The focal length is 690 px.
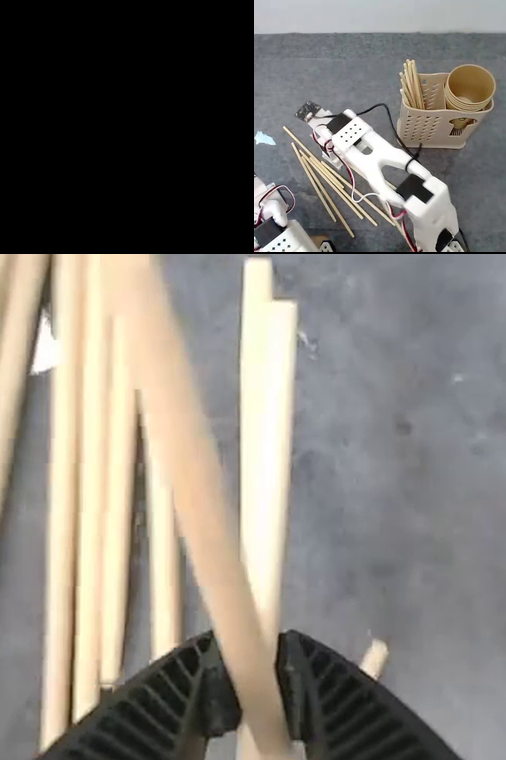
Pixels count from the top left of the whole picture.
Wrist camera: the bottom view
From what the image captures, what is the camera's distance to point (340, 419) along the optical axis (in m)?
0.153

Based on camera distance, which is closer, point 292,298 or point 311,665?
point 311,665

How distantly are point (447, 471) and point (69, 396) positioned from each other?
84 millimetres

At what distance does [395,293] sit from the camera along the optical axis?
0.144 m

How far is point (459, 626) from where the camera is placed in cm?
16.5

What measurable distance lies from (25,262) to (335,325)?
6.3cm

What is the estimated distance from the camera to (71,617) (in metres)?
0.171

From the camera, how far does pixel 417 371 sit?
5.85 inches

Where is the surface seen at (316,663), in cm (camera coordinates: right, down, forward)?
(1.1, 2.8, 12.0)

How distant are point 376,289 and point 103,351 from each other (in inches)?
2.30

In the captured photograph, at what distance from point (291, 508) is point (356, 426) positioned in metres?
0.024

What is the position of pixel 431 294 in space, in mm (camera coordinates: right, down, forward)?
(37, -44, 144)

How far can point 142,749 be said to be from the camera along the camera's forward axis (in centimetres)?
9.9

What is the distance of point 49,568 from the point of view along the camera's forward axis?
0.547ft

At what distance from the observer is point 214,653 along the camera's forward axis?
121mm

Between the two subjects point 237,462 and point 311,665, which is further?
point 237,462

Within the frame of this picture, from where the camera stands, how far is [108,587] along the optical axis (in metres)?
0.166

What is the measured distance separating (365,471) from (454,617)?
0.142 ft

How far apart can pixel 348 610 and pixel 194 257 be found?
8.6 centimetres

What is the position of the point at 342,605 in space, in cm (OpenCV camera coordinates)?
(2.2, 2.4, 16.6)
